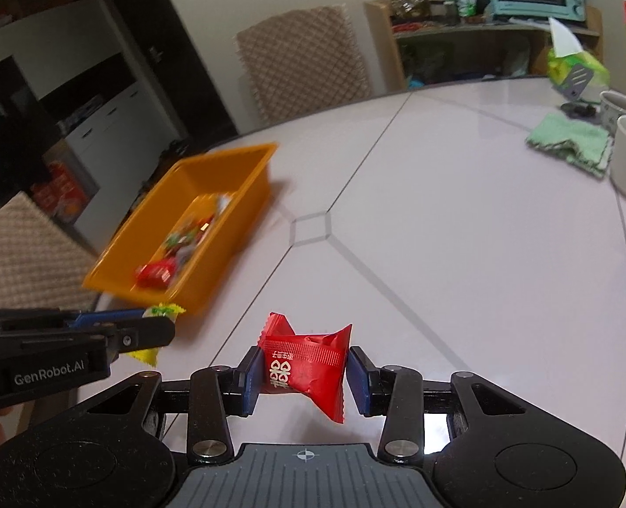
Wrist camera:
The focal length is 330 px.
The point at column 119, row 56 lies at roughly 226 cm from the camera.
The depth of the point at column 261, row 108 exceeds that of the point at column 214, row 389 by 112 cm.
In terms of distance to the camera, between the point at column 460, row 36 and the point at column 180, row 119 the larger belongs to the point at column 180, row 119.
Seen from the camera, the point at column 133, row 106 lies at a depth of 241 cm.
